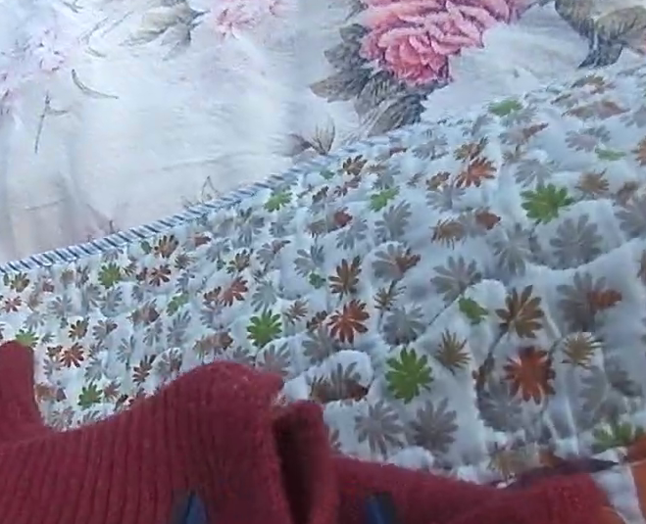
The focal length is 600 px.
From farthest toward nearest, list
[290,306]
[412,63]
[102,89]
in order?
[102,89]
[412,63]
[290,306]

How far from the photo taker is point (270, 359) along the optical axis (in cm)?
19.3

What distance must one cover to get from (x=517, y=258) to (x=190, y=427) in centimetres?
9.4

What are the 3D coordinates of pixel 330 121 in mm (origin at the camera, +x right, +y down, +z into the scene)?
(6, -97, 407)

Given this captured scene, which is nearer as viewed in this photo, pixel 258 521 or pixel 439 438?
pixel 258 521

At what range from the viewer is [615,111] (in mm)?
162

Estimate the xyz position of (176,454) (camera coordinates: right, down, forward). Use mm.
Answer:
(-37, 48, 142)

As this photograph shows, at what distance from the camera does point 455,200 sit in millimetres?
176

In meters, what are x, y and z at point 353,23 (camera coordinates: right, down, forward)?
(0.025, -0.186, 0.441)

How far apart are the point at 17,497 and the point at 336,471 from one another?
10.2 centimetres

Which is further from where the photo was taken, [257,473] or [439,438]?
[439,438]

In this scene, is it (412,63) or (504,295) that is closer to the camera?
(504,295)

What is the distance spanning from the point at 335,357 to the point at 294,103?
29.6 cm

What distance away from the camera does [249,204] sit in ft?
0.873

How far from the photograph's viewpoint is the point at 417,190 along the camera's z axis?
0.190m

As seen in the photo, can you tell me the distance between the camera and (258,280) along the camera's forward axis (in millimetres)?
220

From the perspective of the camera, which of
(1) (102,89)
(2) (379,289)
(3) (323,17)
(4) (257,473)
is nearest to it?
(4) (257,473)

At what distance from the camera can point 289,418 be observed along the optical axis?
129 mm

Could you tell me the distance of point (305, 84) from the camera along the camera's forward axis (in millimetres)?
439

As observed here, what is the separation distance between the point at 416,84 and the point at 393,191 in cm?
21.2

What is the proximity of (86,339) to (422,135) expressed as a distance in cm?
17.8

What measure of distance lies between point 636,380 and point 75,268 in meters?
0.270

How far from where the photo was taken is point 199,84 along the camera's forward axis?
48.1 cm
